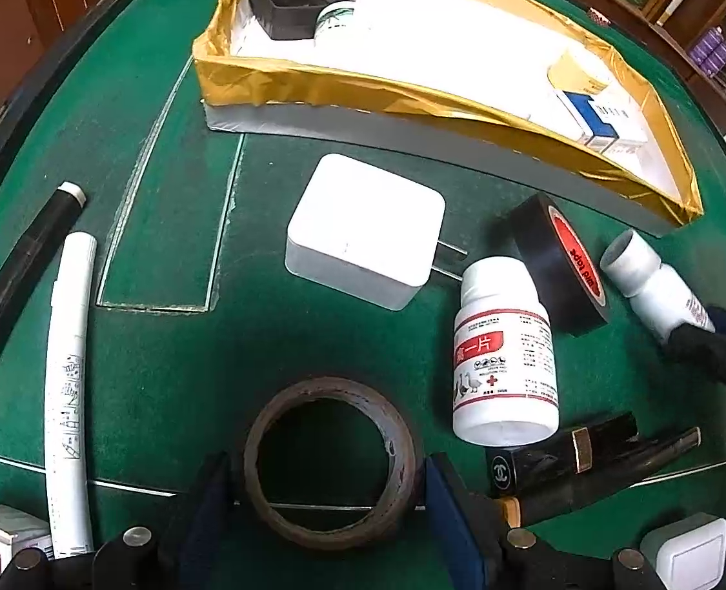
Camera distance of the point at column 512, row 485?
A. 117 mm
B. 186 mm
A
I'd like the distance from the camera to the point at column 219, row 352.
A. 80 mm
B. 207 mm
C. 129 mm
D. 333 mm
C
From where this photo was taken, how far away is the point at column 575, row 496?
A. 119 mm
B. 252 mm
A
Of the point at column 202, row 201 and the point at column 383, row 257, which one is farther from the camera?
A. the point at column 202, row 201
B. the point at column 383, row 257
A
